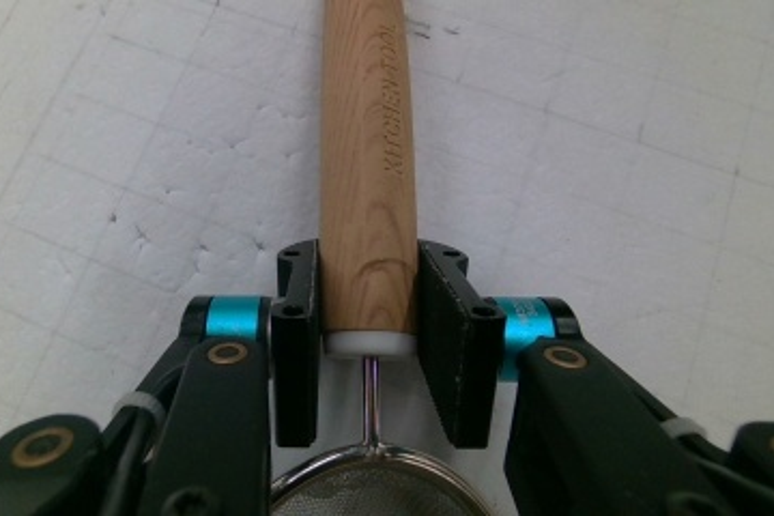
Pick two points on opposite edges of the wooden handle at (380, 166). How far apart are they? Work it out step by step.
True span ≈ 1.8 cm
Opposite edges: (323, 166), (413, 166)
Apparent span = 413 − 323 = 90 px
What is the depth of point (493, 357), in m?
0.070
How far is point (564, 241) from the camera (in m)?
0.115
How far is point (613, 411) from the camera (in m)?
0.057
